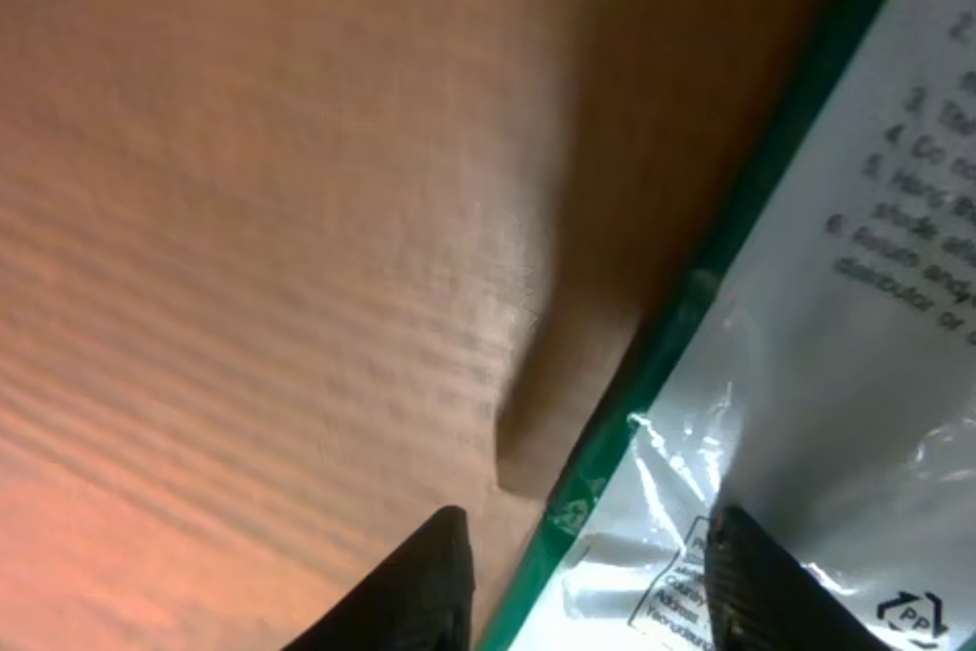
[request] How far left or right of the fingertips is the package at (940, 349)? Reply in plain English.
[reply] Laterally, the package at (940, 349) lies away from the gripper tips by 4.4 centimetres right.
